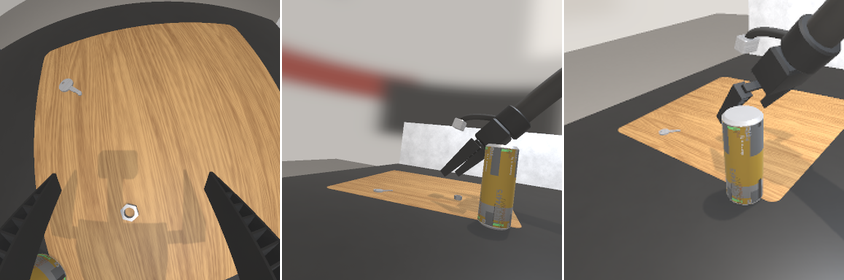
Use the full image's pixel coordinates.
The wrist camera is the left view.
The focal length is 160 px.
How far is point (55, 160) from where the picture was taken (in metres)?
0.17

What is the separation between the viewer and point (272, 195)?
141mm

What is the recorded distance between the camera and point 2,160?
17.4cm

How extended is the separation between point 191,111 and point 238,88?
0.09 metres

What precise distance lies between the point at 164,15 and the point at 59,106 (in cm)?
25.8

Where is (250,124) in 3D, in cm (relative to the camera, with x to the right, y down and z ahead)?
(14.4, -2.1, 16.9)

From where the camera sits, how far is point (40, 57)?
22.8cm

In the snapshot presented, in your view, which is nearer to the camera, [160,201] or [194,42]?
[160,201]

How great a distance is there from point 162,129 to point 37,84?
209mm

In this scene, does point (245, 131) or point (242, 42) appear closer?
point (245, 131)

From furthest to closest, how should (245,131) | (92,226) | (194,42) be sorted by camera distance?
1. (194,42)
2. (245,131)
3. (92,226)

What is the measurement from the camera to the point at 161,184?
156 millimetres

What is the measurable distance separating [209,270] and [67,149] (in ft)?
0.72

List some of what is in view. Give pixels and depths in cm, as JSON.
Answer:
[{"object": "nut", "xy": [127, 217], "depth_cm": 14.2}, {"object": "key", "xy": [69, 86], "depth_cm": 19.6}]

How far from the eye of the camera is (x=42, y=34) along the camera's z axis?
0.838ft

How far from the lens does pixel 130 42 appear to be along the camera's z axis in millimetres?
218

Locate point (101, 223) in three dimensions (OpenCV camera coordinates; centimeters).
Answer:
(-4.1, 8.8, 14.7)

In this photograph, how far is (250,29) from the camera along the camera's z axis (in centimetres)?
23.2
